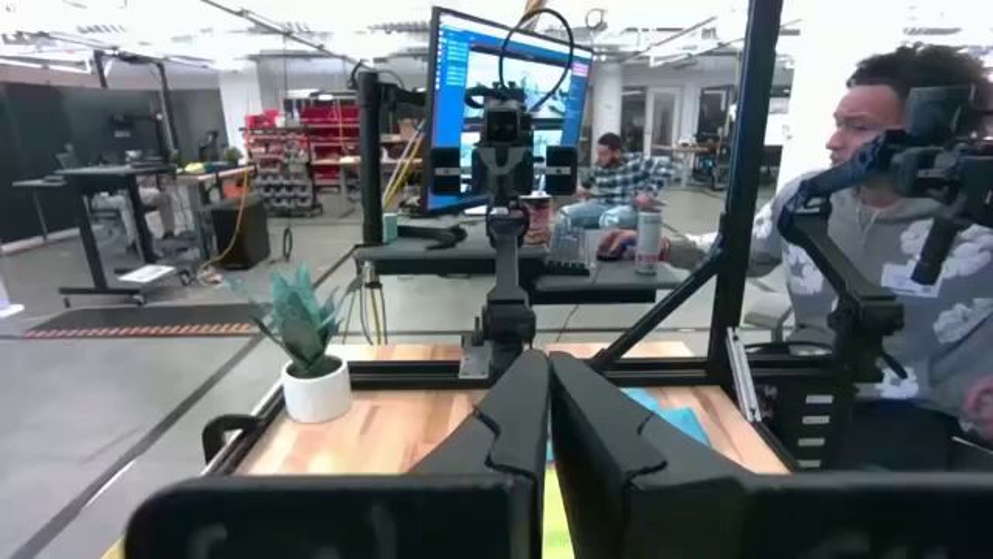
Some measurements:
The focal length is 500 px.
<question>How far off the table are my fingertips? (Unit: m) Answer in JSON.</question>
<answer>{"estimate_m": 0.359}</answer>
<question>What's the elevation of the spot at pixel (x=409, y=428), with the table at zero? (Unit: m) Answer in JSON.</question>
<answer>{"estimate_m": 0.000}</answer>
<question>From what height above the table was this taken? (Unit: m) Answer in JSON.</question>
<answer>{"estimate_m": 0.421}</answer>
